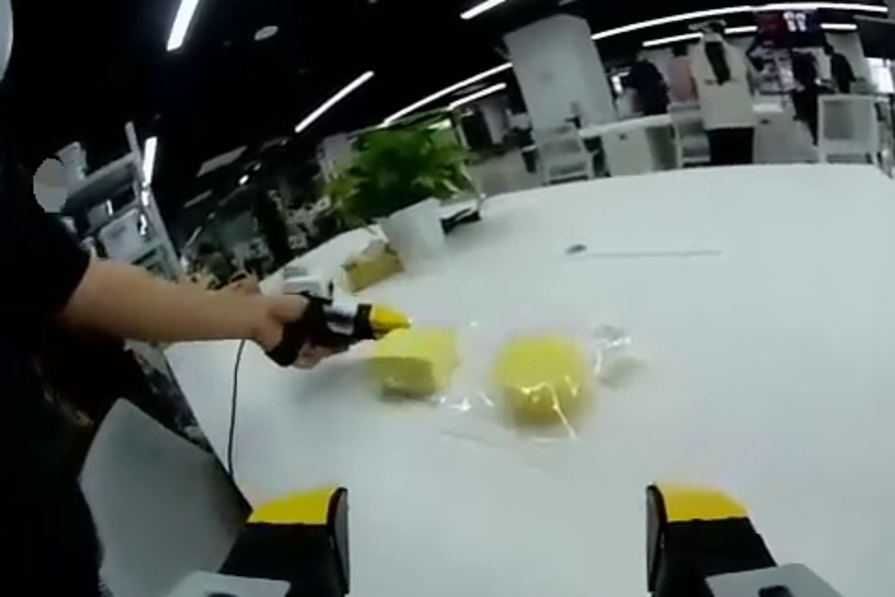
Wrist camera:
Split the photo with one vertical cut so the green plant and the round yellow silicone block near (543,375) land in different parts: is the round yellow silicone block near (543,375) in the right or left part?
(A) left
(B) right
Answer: (B)
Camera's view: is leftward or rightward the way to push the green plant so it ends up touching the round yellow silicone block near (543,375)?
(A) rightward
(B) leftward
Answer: (A)
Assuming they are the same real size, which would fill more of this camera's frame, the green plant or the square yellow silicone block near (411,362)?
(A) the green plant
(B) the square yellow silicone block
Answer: (B)
